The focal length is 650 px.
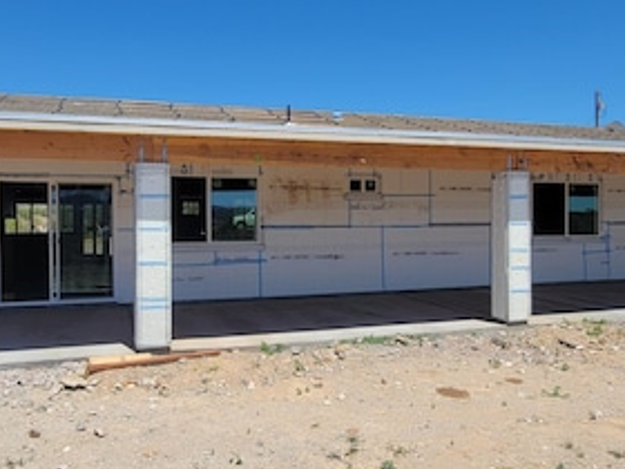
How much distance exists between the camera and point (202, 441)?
4.74 m

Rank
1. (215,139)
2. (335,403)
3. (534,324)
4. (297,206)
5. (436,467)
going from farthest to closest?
1. (297,206)
2. (534,324)
3. (215,139)
4. (335,403)
5. (436,467)

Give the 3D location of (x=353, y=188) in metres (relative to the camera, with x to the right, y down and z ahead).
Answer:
(0.68, -0.78, 10.93)

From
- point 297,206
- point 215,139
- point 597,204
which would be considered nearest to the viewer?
point 215,139

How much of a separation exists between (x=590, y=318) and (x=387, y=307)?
9.26 ft

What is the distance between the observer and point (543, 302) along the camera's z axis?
10427 millimetres

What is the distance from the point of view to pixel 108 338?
7.44 m

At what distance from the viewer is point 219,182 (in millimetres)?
10104

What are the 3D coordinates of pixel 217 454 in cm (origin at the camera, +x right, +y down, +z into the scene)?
(-66, 150, 448)

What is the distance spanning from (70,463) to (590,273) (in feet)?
36.5

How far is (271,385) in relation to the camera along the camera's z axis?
20.3 ft

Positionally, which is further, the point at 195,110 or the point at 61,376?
the point at 195,110

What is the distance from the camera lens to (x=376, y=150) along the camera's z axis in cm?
764

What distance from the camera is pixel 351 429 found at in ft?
16.3

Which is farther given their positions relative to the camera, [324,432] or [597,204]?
[597,204]

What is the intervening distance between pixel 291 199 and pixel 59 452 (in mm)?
6584

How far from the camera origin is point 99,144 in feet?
21.6

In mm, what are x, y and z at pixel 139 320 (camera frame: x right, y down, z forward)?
(-1817, 892, 6758)

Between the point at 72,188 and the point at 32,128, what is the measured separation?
3.56m

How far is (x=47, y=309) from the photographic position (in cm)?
933

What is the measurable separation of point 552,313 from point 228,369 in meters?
5.19

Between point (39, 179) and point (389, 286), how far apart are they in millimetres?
5951

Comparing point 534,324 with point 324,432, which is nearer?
point 324,432
